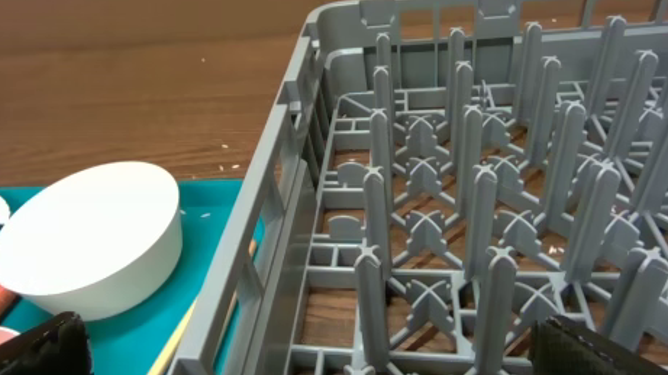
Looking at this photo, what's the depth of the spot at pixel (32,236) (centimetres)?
29.4
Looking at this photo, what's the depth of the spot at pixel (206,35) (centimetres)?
63.6
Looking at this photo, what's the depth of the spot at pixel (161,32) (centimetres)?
64.6
